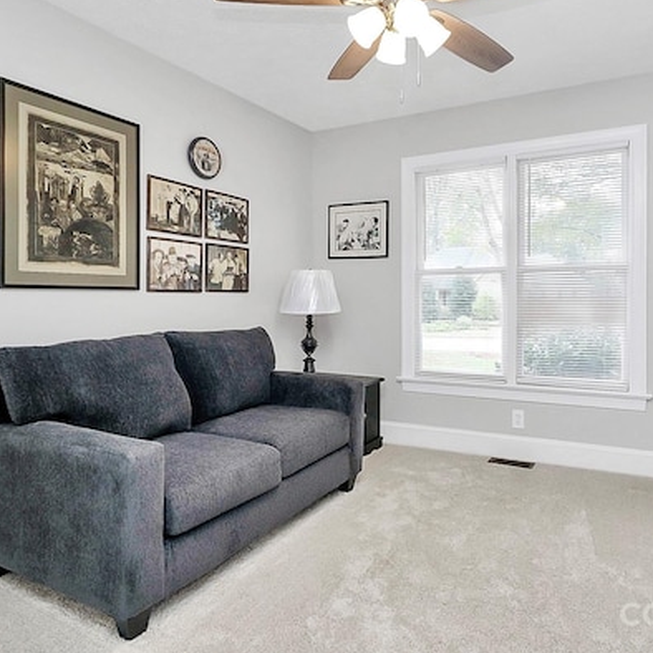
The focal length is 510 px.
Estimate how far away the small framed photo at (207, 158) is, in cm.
331.6
